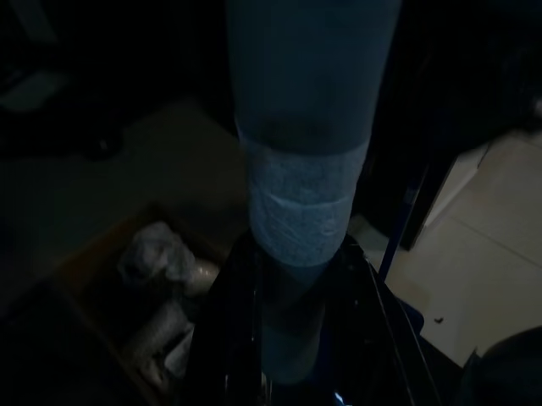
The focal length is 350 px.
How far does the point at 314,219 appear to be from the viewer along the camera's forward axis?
67mm

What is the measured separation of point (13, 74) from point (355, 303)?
4.481ft

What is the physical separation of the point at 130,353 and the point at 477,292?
2.740ft

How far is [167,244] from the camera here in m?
0.778

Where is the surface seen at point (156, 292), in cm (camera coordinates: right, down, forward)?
(-26.4, 19.4, 74.7)

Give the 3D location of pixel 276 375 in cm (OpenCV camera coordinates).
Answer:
(0.0, 5.3, 10.5)

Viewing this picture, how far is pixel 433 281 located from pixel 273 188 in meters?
0.949

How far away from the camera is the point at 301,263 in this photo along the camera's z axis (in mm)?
76

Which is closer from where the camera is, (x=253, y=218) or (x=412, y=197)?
(x=253, y=218)

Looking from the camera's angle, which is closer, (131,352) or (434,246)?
(131,352)

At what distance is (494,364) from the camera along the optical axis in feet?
1.475

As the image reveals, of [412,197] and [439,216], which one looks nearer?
[412,197]

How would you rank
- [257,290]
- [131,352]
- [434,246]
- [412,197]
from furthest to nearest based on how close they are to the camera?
[434,246]
[131,352]
[412,197]
[257,290]

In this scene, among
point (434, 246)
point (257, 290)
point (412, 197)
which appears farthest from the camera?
point (434, 246)

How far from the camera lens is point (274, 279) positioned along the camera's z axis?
0.084 metres

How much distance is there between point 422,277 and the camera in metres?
0.900

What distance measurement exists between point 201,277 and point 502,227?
34.34 inches

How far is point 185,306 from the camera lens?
2.444ft

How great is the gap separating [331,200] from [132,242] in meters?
0.796

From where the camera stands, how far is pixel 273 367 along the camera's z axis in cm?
10.1

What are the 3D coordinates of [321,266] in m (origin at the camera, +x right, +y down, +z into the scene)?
(0.010, 0.014, 0.075)

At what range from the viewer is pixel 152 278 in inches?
29.29
